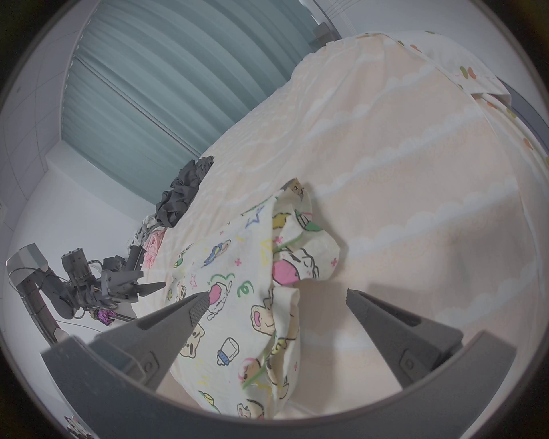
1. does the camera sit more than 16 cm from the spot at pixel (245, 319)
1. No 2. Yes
1. No
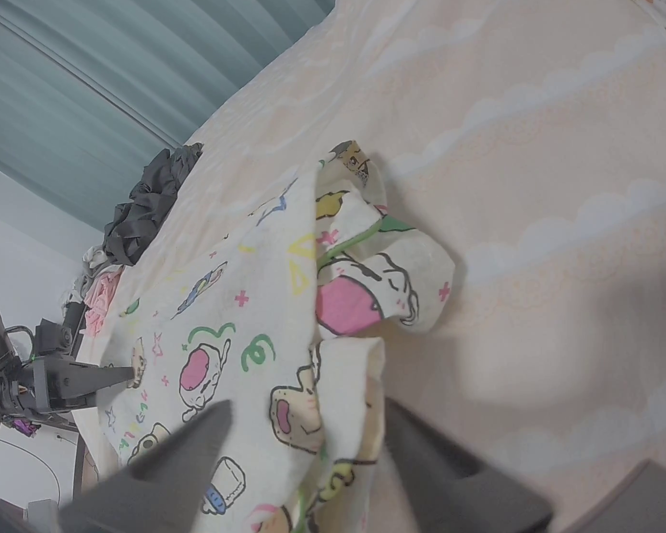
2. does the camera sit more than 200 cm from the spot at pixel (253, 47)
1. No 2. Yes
1. No
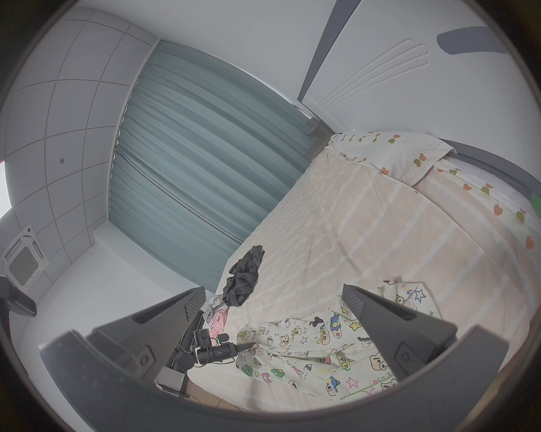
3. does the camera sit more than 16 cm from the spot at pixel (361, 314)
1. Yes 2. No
2. No
